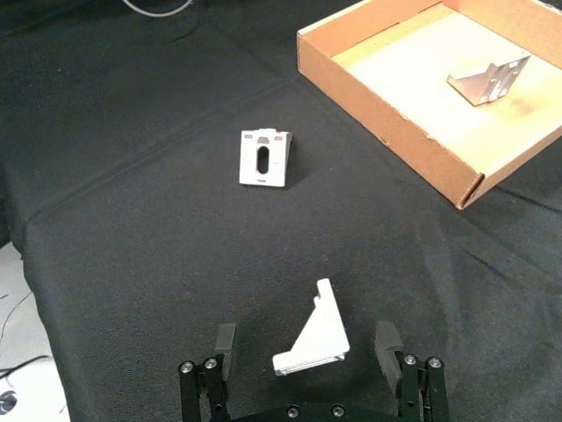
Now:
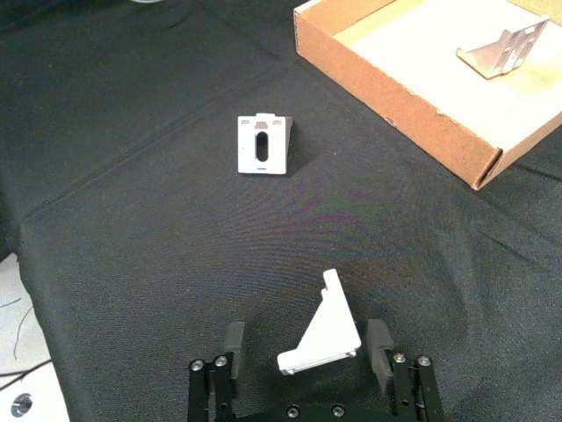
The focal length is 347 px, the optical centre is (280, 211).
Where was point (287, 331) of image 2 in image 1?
[281, 334]
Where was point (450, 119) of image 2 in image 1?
[438, 143]
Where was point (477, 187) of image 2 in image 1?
[461, 207]
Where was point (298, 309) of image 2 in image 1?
[291, 315]
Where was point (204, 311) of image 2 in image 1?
[203, 314]
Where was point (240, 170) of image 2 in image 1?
[241, 181]
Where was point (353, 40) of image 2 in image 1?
[352, 62]
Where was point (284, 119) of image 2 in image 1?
[284, 135]
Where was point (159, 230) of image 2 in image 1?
[162, 235]
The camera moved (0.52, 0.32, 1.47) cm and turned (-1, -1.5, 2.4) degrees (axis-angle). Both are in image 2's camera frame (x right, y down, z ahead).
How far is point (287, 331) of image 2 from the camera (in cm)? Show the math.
Same point in image 1: (281, 334)
Lens distortion: small
Corrected for the turn = (281, 334) rotated by (1, 1.5, -2.4) degrees = (295, 327)
Shift in x = 295 - 287 = 8 px, too small to triangulate
Depth by eye ≈ 19.9 cm
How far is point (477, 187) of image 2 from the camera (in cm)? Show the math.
Same point in image 1: (461, 207)
Lens distortion: small
Corrected for the turn = (461, 207) rotated by (1, 1.5, -2.4) degrees = (472, 193)
Shift in y = 193 - 187 = 6 px, too small to triangulate
Depth by eye ≈ 23.1 cm
